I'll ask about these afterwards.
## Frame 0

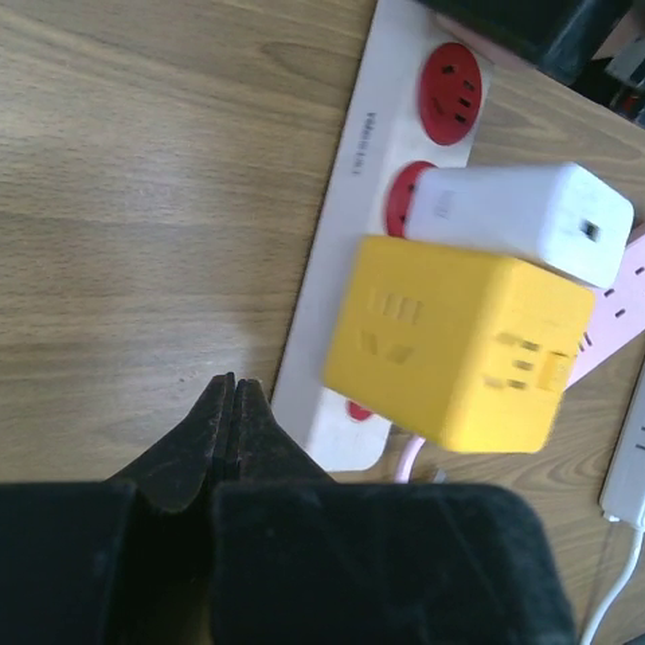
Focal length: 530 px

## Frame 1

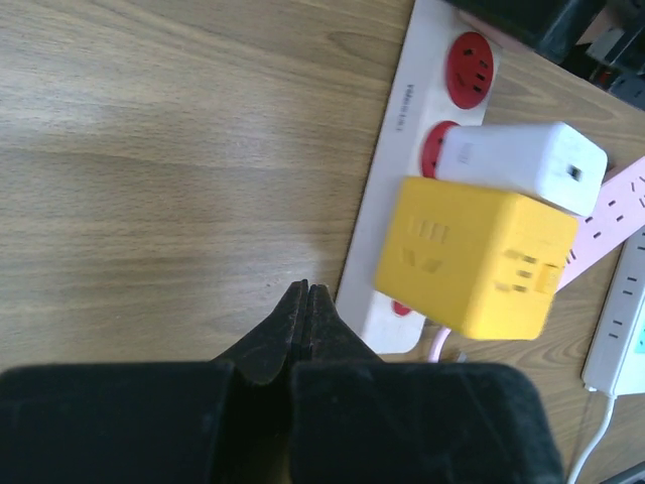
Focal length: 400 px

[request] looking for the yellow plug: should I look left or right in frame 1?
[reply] Right
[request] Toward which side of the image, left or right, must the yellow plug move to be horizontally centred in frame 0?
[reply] Left
